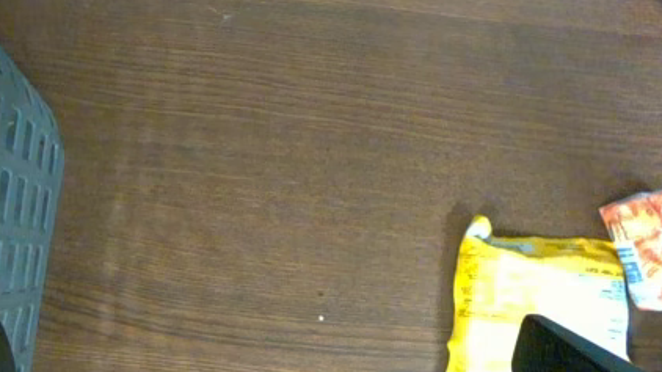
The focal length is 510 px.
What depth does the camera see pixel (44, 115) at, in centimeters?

32.0 centimeters

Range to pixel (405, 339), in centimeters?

37.2 centimeters

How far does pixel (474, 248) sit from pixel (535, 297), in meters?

0.050 meters

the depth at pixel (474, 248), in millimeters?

372 millimeters

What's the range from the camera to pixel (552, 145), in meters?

0.412 meters

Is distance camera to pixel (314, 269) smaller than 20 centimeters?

No

